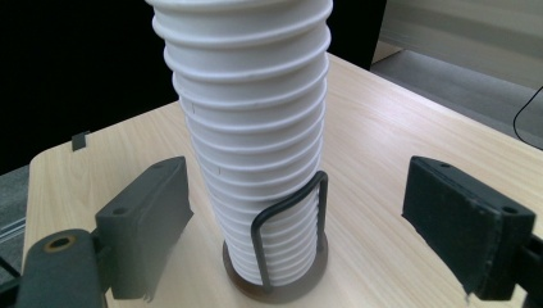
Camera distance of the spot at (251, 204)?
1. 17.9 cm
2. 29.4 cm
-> 1.
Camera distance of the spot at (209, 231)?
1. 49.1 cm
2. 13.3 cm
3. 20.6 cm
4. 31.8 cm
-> 4.
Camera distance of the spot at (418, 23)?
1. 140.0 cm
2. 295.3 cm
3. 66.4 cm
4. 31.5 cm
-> 1.
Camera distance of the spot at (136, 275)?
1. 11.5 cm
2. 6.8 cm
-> 2.
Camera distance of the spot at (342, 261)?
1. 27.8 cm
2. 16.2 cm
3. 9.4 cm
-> 1.
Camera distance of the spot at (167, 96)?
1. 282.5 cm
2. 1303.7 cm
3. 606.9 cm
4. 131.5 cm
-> 4.
